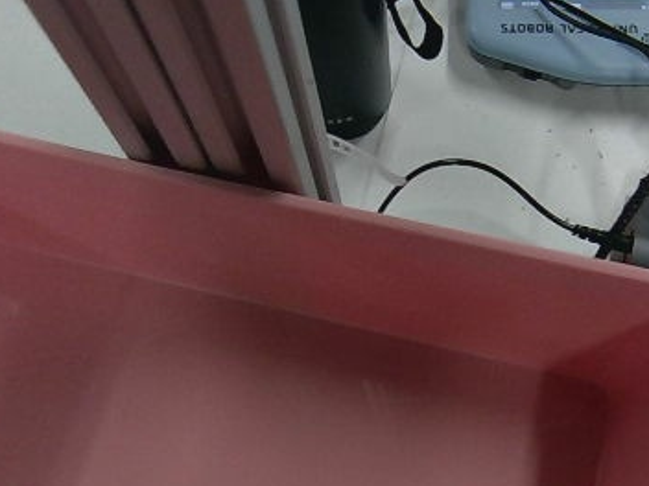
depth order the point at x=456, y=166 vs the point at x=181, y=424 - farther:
the point at x=456, y=166
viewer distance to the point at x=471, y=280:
285 millimeters
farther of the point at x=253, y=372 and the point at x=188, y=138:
the point at x=253, y=372
